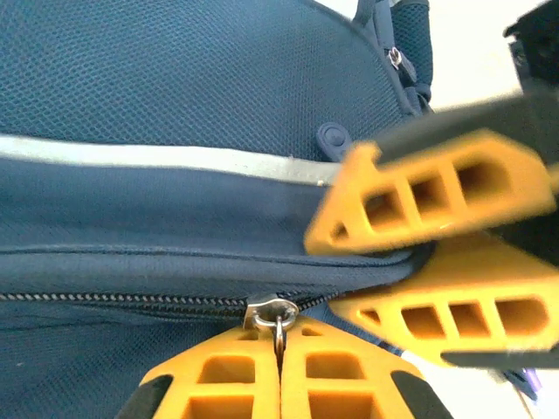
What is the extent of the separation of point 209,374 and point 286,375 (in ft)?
0.058

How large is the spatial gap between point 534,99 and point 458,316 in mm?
47

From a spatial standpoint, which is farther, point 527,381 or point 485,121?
point 527,381

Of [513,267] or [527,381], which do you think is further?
[527,381]

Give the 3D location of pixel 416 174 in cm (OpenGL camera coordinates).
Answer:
(2.7, 0.7, -6.7)

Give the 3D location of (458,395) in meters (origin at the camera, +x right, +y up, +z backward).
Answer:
(0.119, -0.122, -0.222)

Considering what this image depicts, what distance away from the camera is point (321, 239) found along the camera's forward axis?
0.271 feet

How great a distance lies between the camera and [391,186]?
0.070 m

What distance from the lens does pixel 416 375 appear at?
62mm

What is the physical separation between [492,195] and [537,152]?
11 millimetres

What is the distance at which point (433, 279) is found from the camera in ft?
0.256

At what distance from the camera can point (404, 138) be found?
0.066m

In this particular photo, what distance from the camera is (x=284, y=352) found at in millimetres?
72

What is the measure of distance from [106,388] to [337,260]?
0.077 m

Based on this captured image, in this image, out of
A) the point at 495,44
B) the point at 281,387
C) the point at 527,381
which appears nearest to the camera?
the point at 281,387

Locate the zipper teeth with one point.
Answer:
(113, 299)

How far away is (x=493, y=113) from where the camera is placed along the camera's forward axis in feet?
0.204

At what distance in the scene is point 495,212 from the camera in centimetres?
6.6
